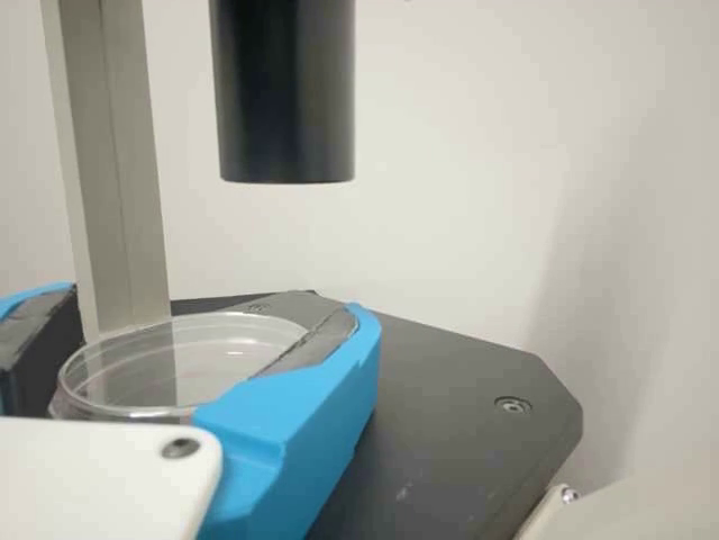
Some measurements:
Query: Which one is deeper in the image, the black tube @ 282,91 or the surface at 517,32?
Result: My answer is the surface at 517,32.
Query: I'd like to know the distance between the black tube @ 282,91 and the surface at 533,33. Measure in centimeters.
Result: Around 25.3 cm.
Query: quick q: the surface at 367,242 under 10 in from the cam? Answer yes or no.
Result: No
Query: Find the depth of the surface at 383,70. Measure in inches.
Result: 15.6 in, roughly.
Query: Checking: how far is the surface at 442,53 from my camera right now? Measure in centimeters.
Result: Close to 36.6 cm.
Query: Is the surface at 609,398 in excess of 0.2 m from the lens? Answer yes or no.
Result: Yes
